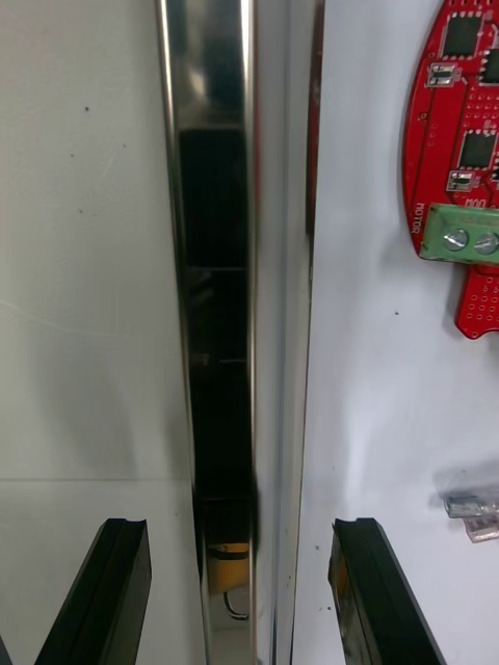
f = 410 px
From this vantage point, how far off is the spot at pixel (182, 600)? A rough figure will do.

0.13 meters

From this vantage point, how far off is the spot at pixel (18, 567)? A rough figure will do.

0.13 meters

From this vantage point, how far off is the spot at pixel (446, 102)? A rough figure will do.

0.07 meters

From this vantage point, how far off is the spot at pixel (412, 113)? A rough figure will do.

0.08 meters

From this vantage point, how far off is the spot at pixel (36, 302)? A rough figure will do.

0.10 meters

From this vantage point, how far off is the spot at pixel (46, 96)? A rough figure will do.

0.08 meters

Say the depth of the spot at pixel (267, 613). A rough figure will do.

0.13 meters

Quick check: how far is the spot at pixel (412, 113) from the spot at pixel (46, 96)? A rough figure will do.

0.07 meters

